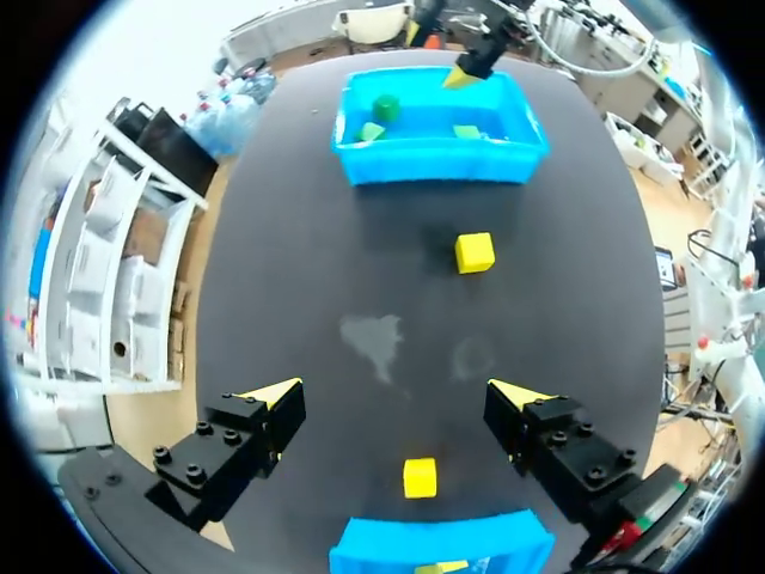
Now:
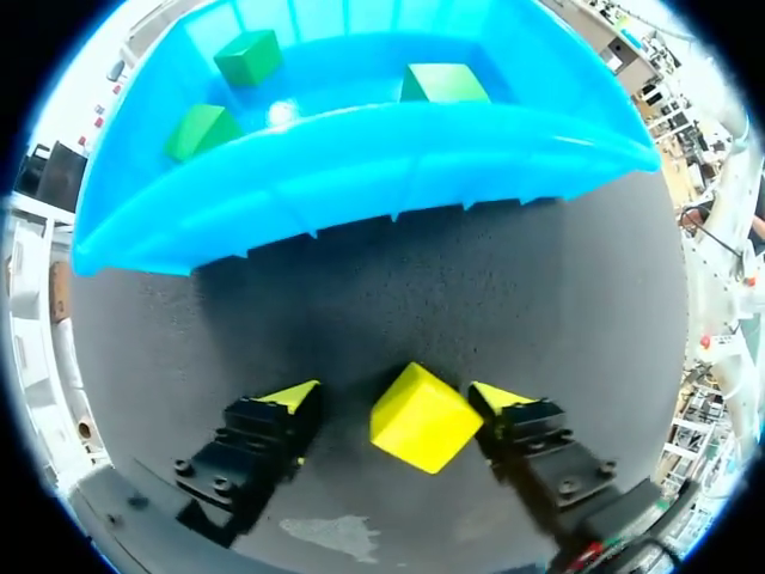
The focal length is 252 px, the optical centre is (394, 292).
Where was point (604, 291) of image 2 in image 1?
[550, 229]
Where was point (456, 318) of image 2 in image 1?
[462, 217]
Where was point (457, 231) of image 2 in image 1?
[466, 189]
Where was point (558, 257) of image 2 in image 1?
[517, 207]
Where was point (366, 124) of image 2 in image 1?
[434, 141]
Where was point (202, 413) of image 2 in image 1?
[334, 242]
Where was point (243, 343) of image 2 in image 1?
[372, 213]
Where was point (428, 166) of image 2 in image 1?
[449, 155]
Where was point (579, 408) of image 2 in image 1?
[536, 288]
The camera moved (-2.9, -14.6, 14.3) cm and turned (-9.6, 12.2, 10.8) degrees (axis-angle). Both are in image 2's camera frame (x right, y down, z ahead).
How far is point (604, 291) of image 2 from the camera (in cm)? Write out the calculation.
Match in image 1: (550, 229)
Lens distortion: too large to triangulate
Depth by eye ≈ 12.4 cm
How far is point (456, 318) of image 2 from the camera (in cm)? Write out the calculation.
Match in image 1: (462, 217)
Lens distortion: small
With the camera's turn undone = (462, 217) rotated by (9.6, -12.2, -10.8) degrees = (390, 164)
Disparity in y = 164 - 318 = -154 px
Pixels from centre = 164 - 292 = -128 px
Depth = (focal length · move down - pixels from centre · move ahead) / disparity = (252 · (-14.6) - (-128) · 14.3) / (-154) = (-3679.2 - (-1830.4)) / (-154) = -1848.8 / (-154) = 12.0 cm
